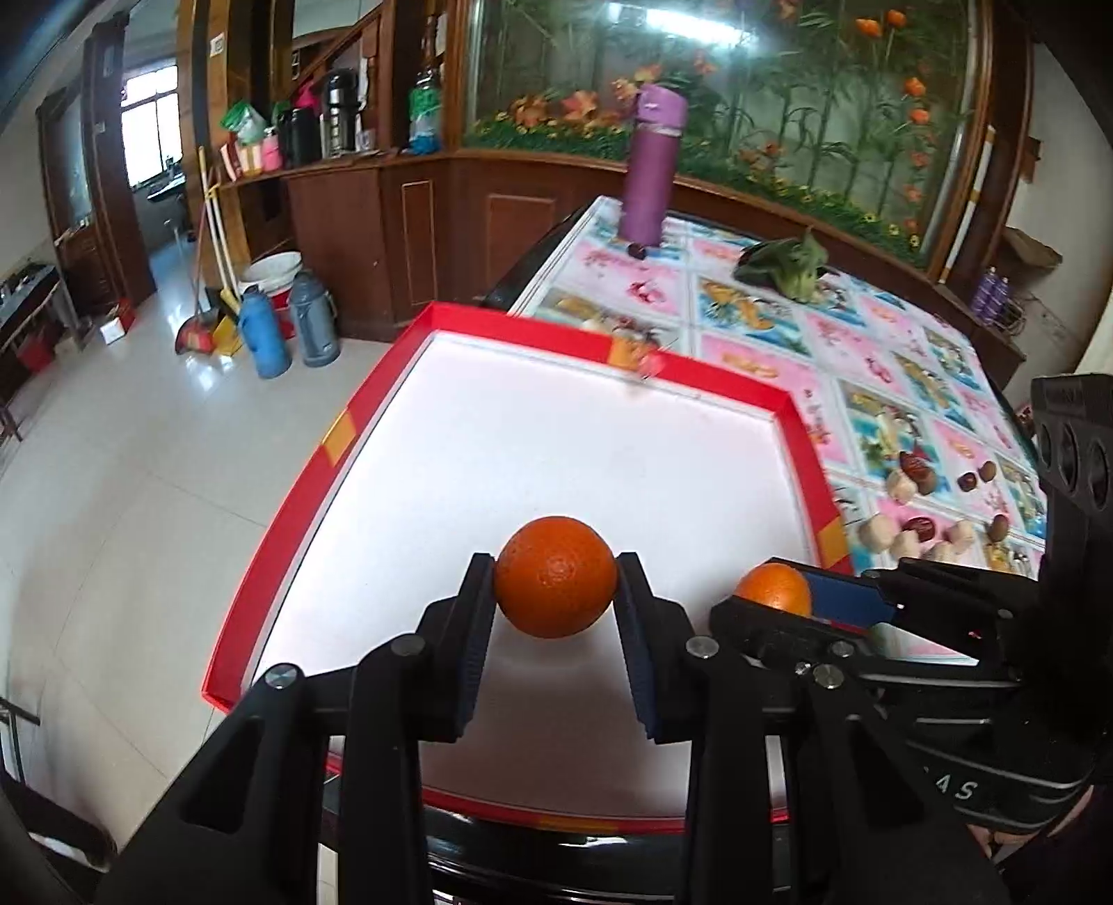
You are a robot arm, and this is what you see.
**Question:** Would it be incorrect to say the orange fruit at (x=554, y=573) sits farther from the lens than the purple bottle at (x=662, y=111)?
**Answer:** Yes.

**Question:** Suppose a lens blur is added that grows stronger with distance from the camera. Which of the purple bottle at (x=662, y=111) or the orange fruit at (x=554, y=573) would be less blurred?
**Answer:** The orange fruit.

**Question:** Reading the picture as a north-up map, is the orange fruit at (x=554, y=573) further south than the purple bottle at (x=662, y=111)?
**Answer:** Yes.

